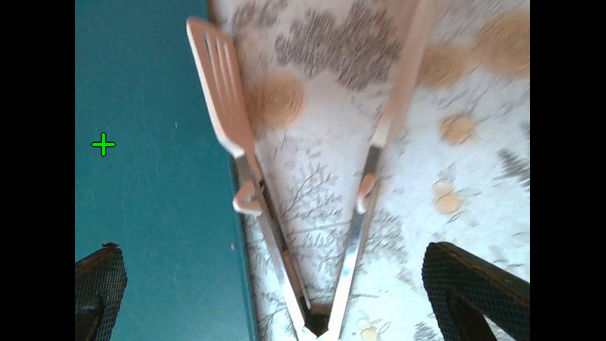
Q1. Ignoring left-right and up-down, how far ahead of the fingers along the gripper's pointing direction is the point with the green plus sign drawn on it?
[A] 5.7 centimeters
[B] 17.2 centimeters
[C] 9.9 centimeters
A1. B

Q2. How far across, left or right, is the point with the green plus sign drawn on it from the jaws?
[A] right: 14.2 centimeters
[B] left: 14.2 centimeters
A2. B

